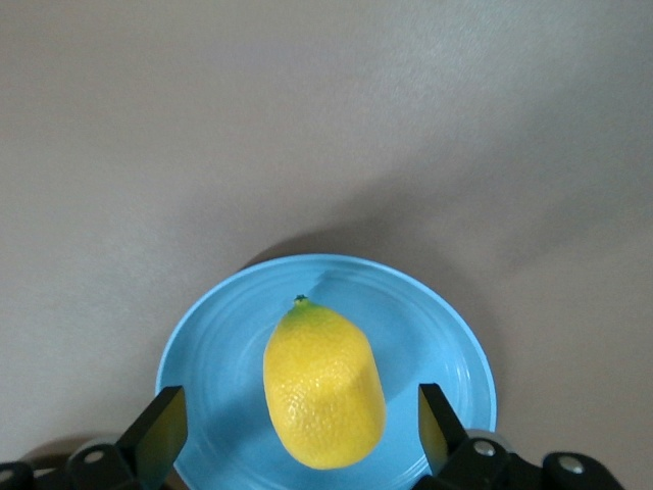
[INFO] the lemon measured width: 0.057 metres
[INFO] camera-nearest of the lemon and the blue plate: the lemon
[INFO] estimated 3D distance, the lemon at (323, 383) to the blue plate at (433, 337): 0.081 metres
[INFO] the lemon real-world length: 0.084 metres
